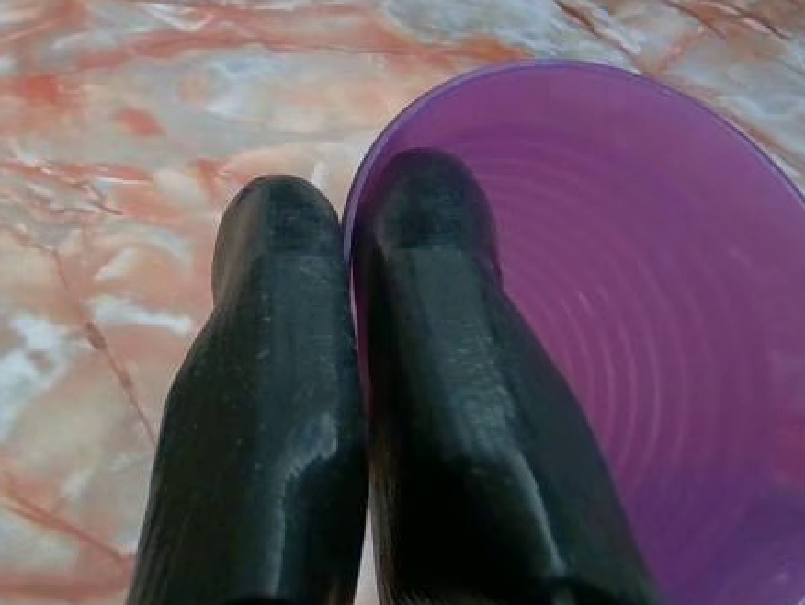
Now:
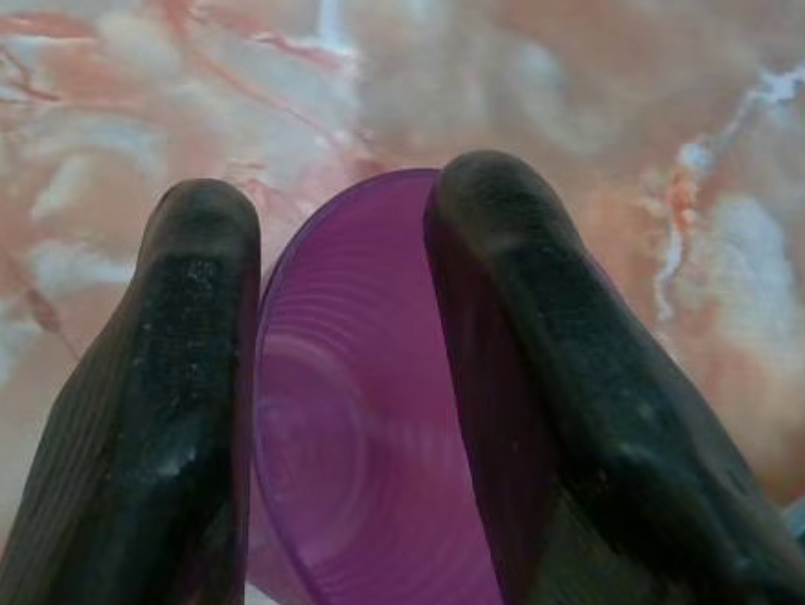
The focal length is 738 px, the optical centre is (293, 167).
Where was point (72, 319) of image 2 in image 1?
[114, 343]
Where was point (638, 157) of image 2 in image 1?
hidden
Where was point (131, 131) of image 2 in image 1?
[170, 237]
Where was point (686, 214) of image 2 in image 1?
hidden
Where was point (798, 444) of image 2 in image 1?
hidden
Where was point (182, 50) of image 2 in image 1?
[211, 194]
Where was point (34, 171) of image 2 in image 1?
[99, 253]
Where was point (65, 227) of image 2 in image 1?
[117, 288]
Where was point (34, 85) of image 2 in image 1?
[106, 204]
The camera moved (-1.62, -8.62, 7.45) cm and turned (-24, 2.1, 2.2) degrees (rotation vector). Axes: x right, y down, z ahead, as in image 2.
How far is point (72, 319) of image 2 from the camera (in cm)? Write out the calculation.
Match in image 1: (114, 343)
Lens distortion: small
Without the rotation = (114, 343) rotated by (24, -2.1, -2.2) degrees = (88, 37)
Disparity in y = 37 - 319 = -282 px
Pixels from centre = 37 - 167 = -130 px
Depth = (focal length * move down - pixels from centre * move ahead) / disparity = (738 * (-8.62) - (-130) * 7.45) / (-282) = (-6361.56 - (-968.5)) / (-282) = -5393.06 / (-282) = 19.1 cm
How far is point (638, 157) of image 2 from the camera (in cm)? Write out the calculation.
Match in image 1: hidden, so can't triangulate
Estimated depth ~ 25.6 cm
